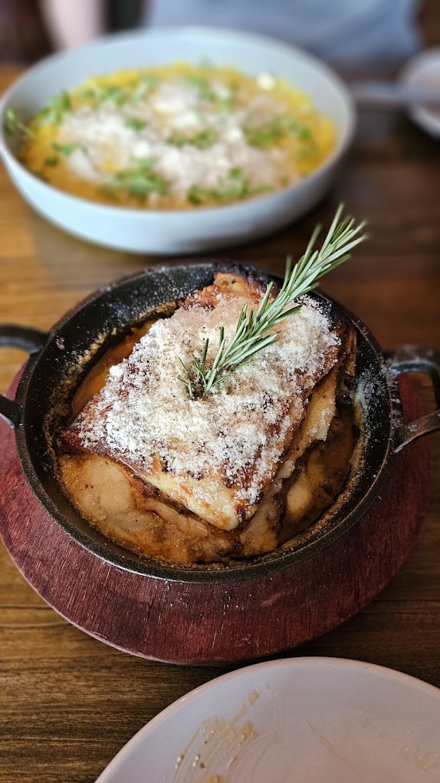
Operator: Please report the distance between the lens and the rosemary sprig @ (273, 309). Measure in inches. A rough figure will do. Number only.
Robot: 14
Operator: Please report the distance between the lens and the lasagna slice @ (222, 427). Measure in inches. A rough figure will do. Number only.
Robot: 14
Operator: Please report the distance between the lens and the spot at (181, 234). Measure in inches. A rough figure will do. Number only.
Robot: 19
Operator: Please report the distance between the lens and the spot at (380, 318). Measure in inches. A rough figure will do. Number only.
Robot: 20
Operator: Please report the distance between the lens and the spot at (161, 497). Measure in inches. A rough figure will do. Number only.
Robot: 14
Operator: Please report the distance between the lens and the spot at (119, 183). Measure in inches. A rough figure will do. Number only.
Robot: 21
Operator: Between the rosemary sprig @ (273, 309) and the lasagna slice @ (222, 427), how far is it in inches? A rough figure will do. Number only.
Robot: 2
